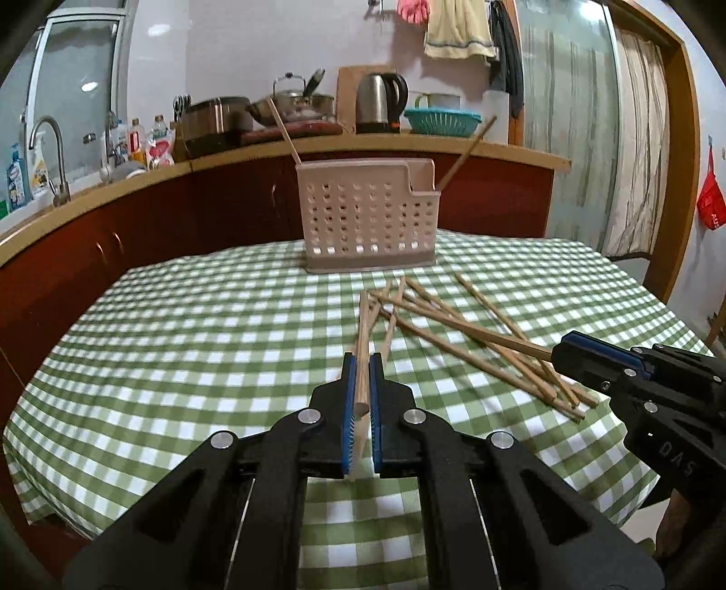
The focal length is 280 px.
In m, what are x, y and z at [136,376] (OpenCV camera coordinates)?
(-0.225, 0.083, 0.200)

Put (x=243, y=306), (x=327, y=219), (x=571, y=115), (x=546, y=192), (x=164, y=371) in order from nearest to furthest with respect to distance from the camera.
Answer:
(x=164, y=371)
(x=243, y=306)
(x=327, y=219)
(x=546, y=192)
(x=571, y=115)

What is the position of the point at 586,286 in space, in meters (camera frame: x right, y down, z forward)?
(0.349, -0.011, 0.334)

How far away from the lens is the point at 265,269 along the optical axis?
1.299ft

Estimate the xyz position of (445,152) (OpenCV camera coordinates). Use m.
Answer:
(0.196, -0.337, 0.591)

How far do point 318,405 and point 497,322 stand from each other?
0.800 feet

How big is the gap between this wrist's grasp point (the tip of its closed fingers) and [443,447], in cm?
7.0

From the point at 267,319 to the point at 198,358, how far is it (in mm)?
88

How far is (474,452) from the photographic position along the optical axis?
0.218ft

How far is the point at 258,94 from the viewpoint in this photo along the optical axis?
1.061 metres

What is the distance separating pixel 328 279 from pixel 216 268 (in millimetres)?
198

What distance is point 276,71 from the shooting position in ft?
3.241

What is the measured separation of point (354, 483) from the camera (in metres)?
0.141

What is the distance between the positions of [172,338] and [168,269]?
232 mm

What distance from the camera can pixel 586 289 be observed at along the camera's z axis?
0.325m

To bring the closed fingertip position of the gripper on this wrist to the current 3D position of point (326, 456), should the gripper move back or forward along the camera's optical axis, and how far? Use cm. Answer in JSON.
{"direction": "back", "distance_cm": 6.4}

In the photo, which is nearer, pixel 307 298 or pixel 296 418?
pixel 296 418

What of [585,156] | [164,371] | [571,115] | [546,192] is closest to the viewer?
[164,371]

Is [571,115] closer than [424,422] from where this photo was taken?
No

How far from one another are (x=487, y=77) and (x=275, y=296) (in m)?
1.247

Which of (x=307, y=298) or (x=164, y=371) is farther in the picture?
(x=307, y=298)

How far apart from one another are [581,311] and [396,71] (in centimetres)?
117.5

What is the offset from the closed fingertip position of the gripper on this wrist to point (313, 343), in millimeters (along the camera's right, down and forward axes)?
(-46, 12, 125)

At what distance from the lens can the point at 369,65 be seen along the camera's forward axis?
0.930 meters

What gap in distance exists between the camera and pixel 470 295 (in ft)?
1.055

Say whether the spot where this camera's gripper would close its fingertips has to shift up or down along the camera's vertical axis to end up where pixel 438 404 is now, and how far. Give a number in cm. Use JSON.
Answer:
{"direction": "down", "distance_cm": 4.8}

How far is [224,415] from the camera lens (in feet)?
0.590
